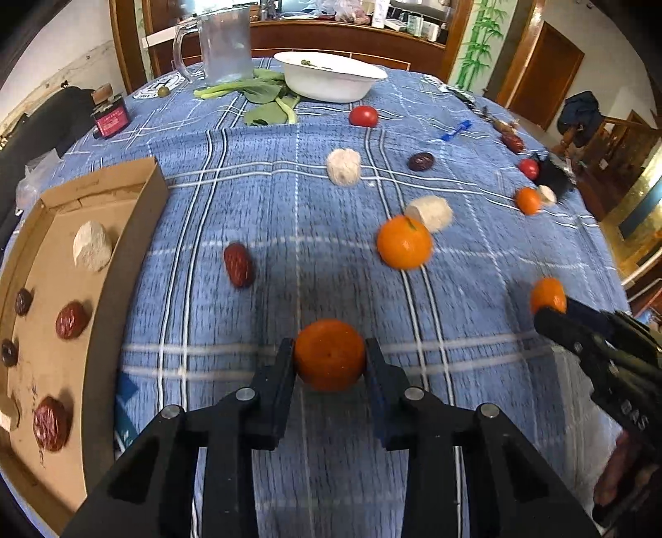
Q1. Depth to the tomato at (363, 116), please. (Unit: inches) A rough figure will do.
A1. 9 inches

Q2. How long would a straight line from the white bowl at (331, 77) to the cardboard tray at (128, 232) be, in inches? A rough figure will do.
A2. 10 inches

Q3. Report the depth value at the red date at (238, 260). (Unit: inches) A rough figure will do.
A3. 6 inches

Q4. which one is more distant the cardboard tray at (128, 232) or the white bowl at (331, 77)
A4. the white bowl

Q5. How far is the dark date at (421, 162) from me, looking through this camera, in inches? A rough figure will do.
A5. 8 inches

